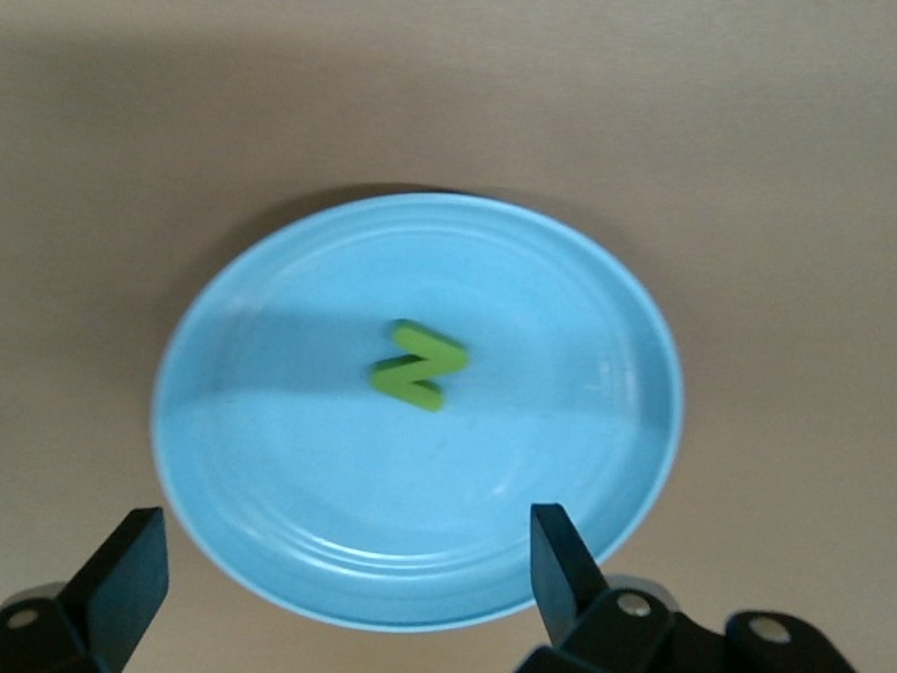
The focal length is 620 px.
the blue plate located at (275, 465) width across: 19.4 cm
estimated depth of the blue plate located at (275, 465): 25.8 cm
